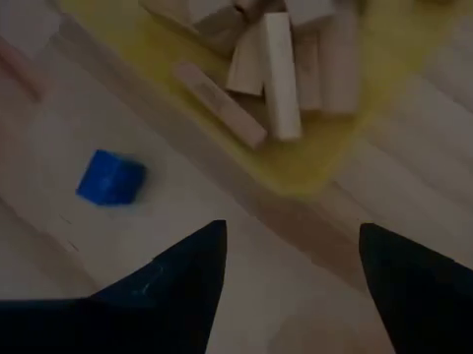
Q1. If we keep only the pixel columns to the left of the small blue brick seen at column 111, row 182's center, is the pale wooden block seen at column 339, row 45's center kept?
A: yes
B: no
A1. B

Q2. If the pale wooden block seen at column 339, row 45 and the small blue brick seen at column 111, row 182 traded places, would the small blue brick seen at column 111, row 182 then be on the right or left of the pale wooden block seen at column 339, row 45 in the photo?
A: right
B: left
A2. A

